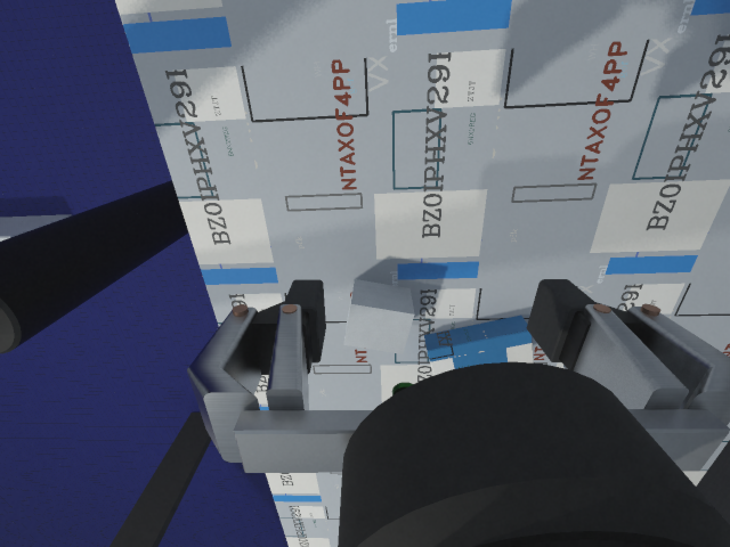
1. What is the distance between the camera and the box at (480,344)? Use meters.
0.267 meters
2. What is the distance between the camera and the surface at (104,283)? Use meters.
0.376 meters
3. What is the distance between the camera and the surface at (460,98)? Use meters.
0.205 meters
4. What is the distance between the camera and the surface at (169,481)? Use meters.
1.196 meters
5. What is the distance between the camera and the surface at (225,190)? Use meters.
0.238 meters
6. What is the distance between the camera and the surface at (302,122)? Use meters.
0.215 meters
